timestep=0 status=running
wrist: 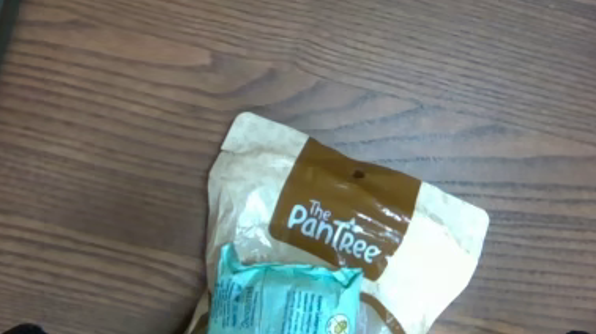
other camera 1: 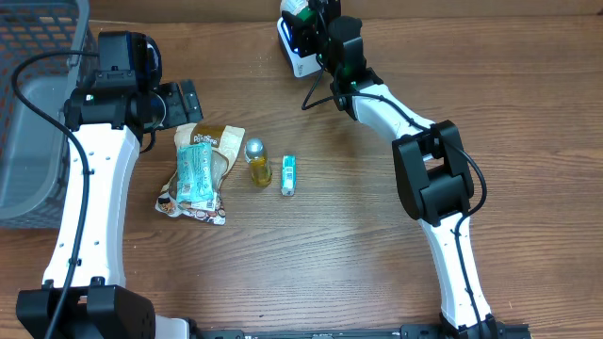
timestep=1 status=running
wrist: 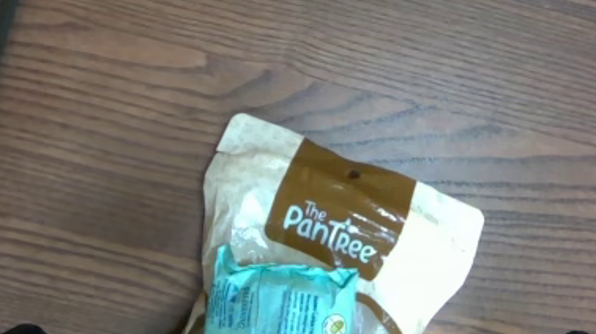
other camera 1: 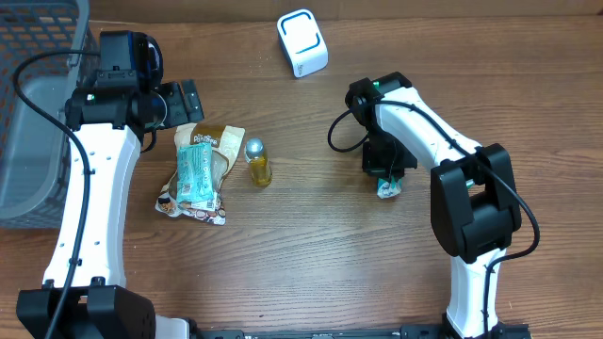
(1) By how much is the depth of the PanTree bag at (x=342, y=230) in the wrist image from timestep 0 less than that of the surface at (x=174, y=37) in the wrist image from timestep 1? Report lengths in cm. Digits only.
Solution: 4.3
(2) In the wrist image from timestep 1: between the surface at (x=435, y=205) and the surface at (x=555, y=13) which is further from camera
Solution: surface at (x=555, y=13)
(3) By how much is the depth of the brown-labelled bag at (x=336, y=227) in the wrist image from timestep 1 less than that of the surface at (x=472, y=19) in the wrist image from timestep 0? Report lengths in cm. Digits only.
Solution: 5.3
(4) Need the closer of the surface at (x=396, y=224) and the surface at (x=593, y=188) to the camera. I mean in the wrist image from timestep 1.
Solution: surface at (x=396, y=224)
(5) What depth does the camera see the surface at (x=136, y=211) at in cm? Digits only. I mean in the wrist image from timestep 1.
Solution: 30.0
